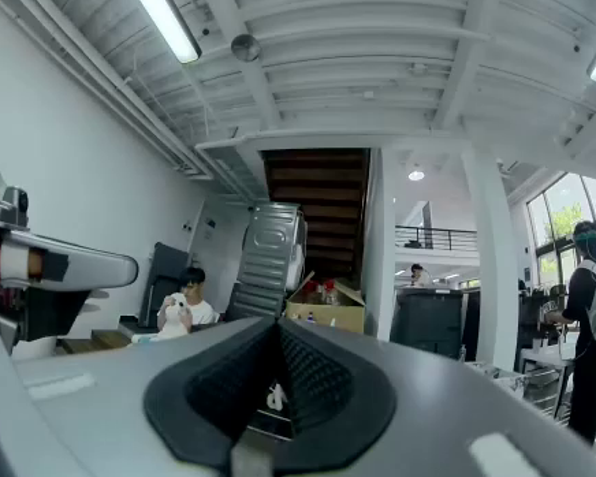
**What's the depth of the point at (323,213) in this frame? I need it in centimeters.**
About 284cm.

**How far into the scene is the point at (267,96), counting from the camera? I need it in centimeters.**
About 163cm.

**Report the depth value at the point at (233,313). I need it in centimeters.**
About 180cm.

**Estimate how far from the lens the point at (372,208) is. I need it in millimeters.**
About 2548mm.

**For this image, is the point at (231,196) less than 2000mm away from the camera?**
No.

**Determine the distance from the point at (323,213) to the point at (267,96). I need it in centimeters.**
About 167cm.

